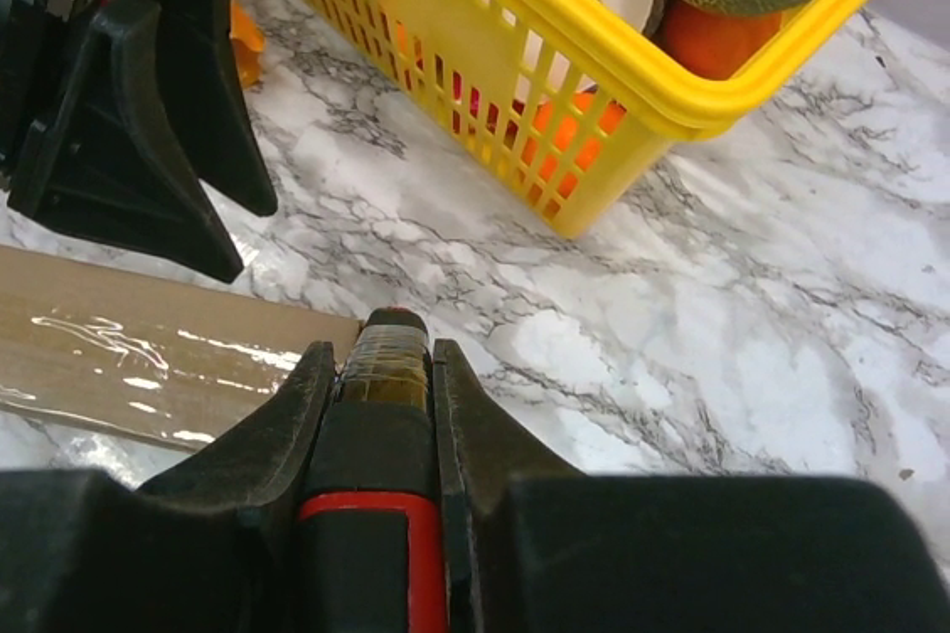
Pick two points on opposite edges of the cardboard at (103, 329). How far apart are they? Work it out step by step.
Physical size ~ 6.0 cm
Endpoints: (84, 426), (116, 271)
Size in the image = sqrt((116 - 84)**2 + (426 - 271)**2) = 158 px
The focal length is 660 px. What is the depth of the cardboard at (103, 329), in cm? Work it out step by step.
Depth = focal length * physical size / size in the image = 660 * 6.0 / 158 = 25.1 cm
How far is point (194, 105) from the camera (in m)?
0.270
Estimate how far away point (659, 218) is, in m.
0.461
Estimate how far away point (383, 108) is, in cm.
49.0
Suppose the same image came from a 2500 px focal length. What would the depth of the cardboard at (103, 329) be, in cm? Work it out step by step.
Depth = focal length * physical size / size in the image = 2500 * 6.0 / 158 = 94.9 cm
